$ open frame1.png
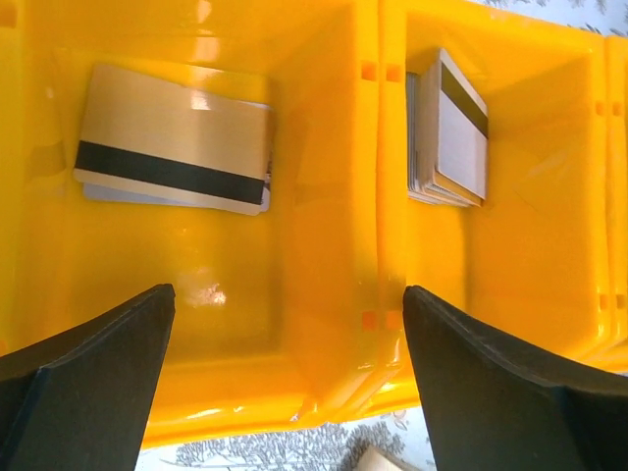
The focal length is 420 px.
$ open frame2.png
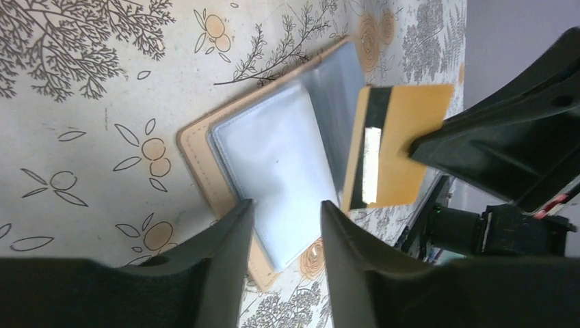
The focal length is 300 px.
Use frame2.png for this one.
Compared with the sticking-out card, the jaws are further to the left in the image.
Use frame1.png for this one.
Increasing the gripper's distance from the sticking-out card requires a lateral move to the right.
